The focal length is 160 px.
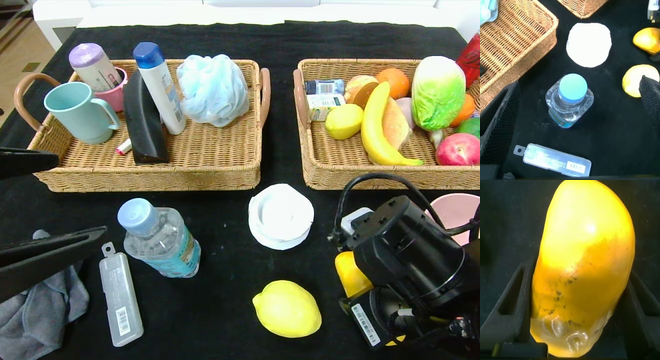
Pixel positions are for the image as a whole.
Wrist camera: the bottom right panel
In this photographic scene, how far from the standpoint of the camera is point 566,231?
8.5cm

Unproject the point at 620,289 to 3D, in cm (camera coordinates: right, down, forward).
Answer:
(3.0, 1.2, 10.0)

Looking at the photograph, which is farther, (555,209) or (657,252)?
(657,252)

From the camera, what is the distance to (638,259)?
136 millimetres

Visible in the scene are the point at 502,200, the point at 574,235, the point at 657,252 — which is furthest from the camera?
the point at 657,252

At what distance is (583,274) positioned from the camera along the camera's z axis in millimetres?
87

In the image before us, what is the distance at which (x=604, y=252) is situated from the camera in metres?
0.09

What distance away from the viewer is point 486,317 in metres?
0.15

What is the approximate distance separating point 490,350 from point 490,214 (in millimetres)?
88

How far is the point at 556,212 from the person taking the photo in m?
0.09

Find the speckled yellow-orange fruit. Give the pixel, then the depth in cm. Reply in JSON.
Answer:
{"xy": [582, 265], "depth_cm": 8.5}

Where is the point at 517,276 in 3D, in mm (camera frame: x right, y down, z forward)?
(-36, 5, 110)

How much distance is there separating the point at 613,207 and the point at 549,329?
8.1 cm

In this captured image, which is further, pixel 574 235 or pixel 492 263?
pixel 492 263

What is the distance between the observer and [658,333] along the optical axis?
0.08m

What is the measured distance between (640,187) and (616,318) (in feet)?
0.38

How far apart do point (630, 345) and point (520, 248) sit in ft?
0.33

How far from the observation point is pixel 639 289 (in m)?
0.11
